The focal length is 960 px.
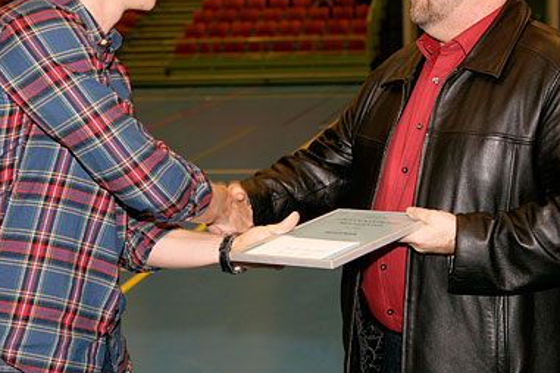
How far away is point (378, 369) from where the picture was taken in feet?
9.03

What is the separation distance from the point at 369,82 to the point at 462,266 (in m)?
0.85

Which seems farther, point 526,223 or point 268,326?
point 268,326

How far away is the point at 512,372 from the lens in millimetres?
2268

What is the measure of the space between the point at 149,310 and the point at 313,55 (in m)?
16.2

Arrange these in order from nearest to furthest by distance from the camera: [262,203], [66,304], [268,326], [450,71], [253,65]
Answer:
[66,304]
[450,71]
[262,203]
[268,326]
[253,65]

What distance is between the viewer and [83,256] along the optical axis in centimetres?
207

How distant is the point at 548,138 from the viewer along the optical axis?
2.23 meters

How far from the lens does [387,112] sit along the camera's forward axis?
2.61 meters

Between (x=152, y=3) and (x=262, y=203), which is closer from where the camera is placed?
(x=152, y=3)

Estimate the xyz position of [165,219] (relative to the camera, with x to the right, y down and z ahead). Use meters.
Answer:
(-0.26, 0.08, 2.19)

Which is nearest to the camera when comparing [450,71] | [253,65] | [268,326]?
[450,71]

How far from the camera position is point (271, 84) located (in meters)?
21.0

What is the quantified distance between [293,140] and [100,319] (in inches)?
413

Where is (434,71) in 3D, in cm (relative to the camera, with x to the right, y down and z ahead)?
(41, -31, 252)

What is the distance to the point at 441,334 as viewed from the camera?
230 centimetres

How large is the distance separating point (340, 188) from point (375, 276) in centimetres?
52

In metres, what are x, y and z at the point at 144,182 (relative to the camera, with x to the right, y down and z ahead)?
(-0.28, -0.01, 2.02)

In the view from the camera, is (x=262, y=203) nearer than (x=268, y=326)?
Yes

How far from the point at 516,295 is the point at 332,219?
0.48 m

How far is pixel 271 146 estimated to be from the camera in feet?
39.7

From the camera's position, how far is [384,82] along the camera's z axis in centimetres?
270

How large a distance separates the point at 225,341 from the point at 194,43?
17773mm
